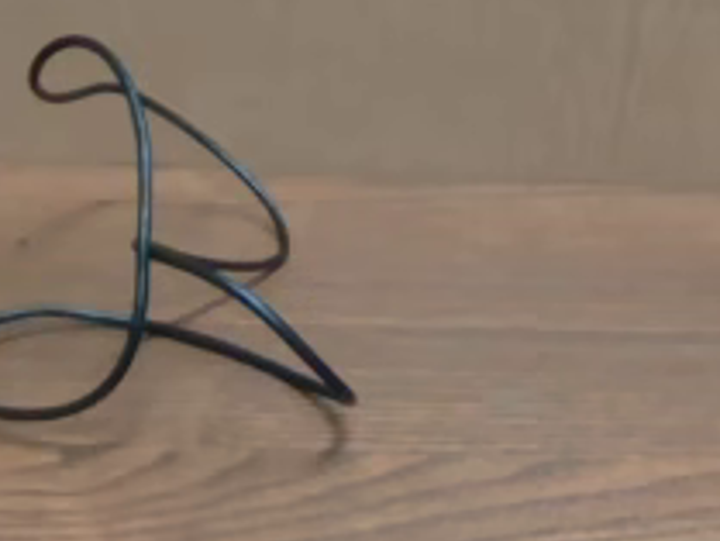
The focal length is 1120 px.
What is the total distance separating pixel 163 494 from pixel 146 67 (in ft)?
0.96

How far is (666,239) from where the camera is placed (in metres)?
0.57

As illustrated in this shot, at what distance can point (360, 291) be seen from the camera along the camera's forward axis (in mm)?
512

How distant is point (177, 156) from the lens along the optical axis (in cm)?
62.7

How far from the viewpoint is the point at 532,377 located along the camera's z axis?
1.489ft

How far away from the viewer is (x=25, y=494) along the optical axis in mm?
379

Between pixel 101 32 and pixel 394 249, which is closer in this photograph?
pixel 394 249

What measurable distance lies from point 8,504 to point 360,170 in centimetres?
31.1

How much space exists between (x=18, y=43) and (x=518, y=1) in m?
0.26

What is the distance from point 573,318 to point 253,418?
15.9 centimetres

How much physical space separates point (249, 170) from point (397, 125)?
8.6cm

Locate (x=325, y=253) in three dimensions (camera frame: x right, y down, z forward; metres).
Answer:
(-0.016, -0.008, 0.546)

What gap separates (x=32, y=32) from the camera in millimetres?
599

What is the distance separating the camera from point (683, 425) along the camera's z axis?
16.81 inches

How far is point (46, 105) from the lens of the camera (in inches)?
24.23

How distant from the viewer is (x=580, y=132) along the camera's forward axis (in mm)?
621

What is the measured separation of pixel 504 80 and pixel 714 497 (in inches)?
11.44

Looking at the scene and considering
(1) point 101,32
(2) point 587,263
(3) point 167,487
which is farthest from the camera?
(1) point 101,32

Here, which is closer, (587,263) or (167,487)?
(167,487)

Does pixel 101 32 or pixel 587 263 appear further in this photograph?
pixel 101 32

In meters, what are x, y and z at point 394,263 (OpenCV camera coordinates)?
(0.017, -0.003, 0.538)

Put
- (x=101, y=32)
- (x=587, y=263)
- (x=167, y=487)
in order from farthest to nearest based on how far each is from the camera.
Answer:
(x=101, y=32) → (x=587, y=263) → (x=167, y=487)

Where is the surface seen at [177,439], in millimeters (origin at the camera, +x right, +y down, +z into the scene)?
(-66, 62, 409)
